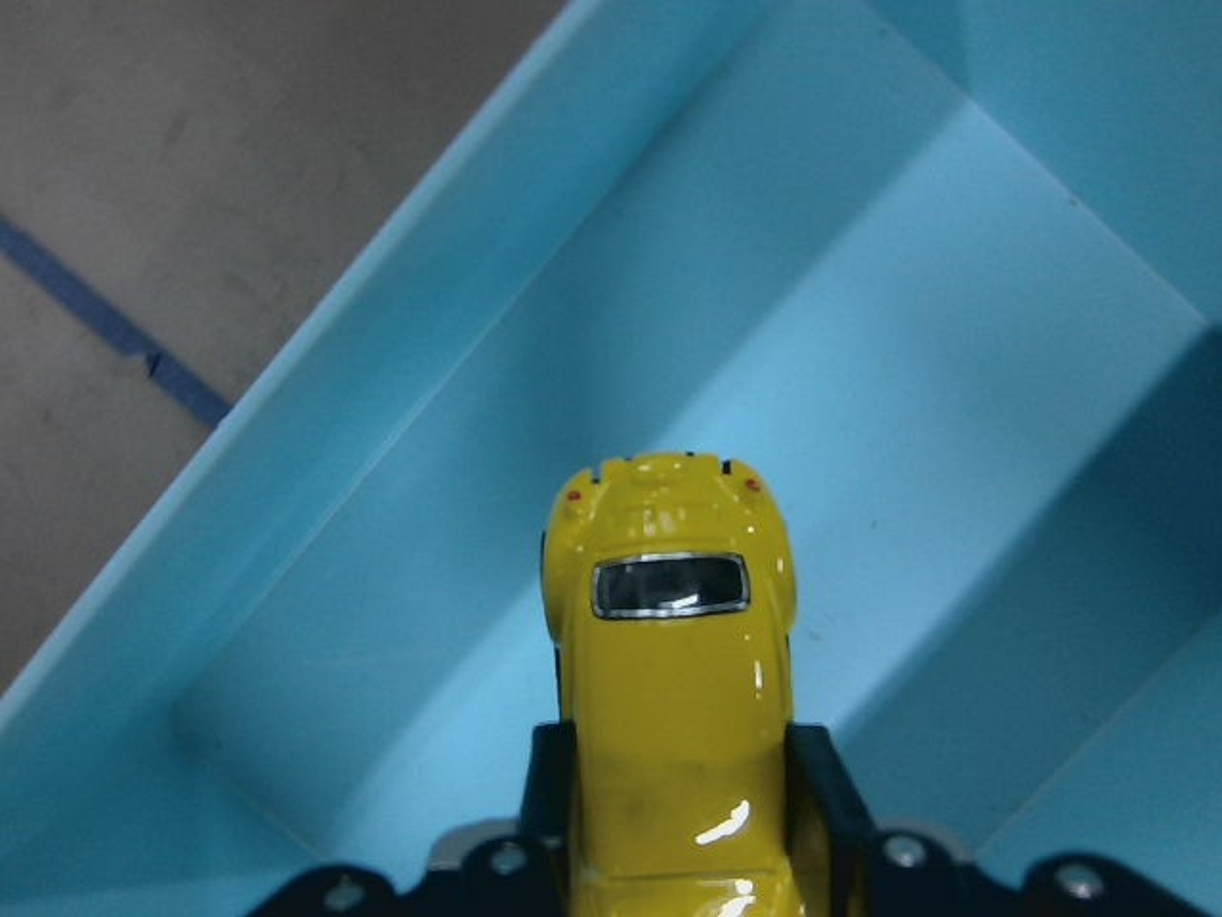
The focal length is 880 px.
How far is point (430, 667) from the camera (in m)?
0.273
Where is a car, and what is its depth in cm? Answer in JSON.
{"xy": [669, 564], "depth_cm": 15.2}
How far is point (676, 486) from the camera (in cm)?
16.3
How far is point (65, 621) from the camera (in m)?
0.175
